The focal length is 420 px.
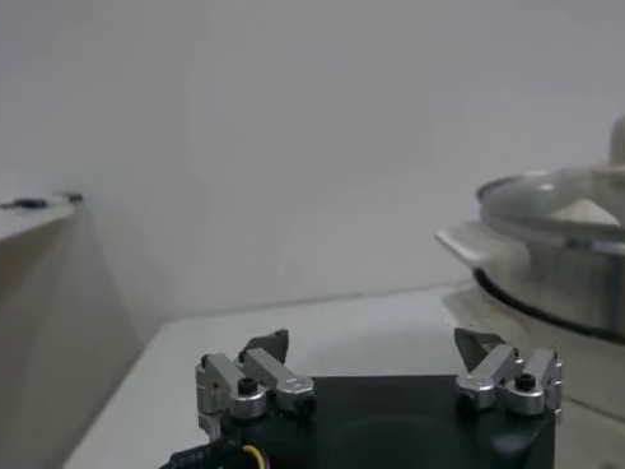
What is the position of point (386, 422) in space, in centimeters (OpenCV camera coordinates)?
(2.6, 6.5, 14.2)

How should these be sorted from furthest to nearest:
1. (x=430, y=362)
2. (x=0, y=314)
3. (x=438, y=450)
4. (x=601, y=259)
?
1. (x=0, y=314)
2. (x=430, y=362)
3. (x=601, y=259)
4. (x=438, y=450)

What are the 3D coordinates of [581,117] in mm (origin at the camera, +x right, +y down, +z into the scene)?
(461, -200, 674)

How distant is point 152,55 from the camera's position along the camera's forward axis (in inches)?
24.64

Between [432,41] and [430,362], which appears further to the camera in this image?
[432,41]

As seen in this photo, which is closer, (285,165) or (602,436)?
(602,436)

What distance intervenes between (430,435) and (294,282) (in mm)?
595

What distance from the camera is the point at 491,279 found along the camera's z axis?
0.31m

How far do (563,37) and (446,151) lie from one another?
26.1 centimetres

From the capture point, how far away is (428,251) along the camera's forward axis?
2.368ft

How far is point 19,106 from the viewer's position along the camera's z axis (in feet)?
2.09

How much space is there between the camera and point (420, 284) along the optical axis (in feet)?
2.41

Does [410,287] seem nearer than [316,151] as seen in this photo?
No

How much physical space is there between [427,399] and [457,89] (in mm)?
612

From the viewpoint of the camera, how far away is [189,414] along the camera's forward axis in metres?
0.47

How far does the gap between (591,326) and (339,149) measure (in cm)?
48.5

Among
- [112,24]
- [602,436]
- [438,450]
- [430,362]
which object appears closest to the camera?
[438,450]

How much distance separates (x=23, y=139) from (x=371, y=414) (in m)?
0.70

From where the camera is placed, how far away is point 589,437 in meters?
0.27

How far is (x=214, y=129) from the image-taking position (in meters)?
0.66

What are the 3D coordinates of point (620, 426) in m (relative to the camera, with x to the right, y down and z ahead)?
(0.199, 0.124, 0.249)

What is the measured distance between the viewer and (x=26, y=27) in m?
0.61

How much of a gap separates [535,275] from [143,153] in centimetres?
58.2
